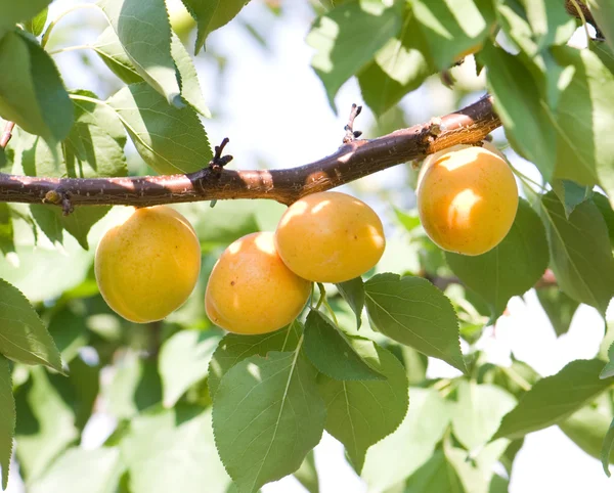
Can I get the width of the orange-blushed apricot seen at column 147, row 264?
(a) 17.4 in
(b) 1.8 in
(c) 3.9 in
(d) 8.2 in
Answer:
b
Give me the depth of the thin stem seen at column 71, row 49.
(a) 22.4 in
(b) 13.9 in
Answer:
a
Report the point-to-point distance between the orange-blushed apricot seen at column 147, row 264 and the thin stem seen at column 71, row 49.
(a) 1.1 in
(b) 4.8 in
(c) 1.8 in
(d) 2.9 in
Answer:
b
